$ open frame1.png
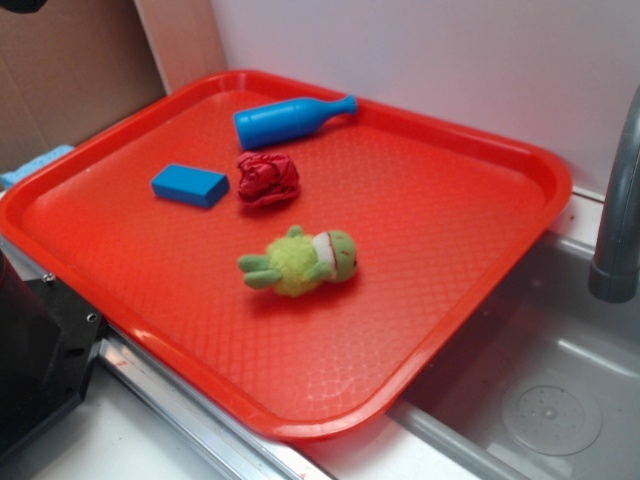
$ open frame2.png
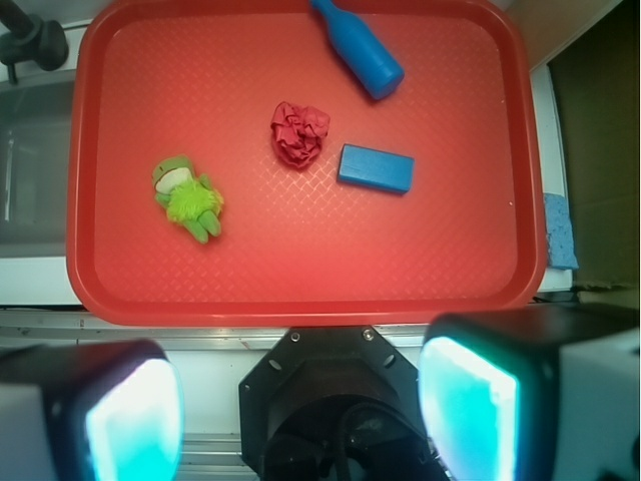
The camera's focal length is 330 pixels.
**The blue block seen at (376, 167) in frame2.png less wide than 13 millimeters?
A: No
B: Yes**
A

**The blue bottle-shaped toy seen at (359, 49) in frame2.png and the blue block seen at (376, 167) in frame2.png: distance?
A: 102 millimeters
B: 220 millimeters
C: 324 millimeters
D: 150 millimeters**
A

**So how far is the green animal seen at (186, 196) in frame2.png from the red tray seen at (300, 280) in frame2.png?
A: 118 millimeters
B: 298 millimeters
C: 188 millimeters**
A

